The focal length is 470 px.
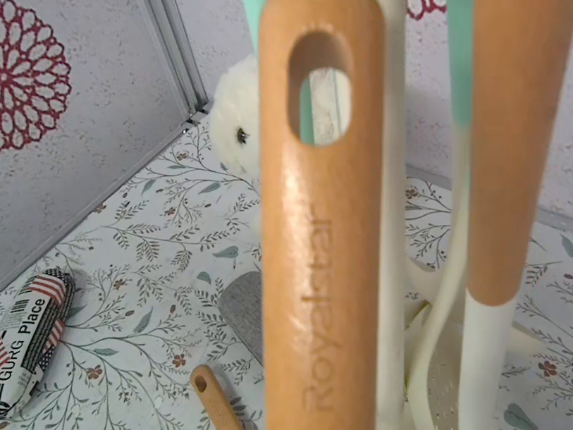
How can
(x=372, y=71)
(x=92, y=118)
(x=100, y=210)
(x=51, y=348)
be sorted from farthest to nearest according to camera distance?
(x=92, y=118), (x=100, y=210), (x=51, y=348), (x=372, y=71)

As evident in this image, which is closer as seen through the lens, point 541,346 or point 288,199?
point 288,199

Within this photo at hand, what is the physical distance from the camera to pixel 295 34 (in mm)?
68

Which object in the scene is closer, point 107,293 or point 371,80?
point 371,80

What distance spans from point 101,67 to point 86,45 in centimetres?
3.4

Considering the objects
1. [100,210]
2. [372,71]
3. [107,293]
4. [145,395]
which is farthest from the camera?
[100,210]

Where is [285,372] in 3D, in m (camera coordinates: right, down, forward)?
(0.000, 0.023, 0.072)

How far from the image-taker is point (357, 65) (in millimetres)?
67

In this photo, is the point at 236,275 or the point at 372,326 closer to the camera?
the point at 372,326

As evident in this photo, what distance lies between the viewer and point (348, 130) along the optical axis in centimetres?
6.8

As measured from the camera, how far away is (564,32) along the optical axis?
8.8 centimetres

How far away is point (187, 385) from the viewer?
46.9 cm

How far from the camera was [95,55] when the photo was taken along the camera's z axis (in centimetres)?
70.3

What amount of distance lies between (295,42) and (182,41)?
765 mm

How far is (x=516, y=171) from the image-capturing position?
11.0cm

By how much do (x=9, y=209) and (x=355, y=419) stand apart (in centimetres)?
71.2

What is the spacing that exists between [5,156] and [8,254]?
0.429 ft

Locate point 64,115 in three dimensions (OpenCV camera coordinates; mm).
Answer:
(-307, -127, 692)

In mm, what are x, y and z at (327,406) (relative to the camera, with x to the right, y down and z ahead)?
(6, 27, 71)

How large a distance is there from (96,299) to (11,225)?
20.6cm

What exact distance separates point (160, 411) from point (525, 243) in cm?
41.4

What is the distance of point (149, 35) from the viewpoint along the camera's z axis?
2.497 ft

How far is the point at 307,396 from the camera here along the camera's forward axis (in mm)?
71
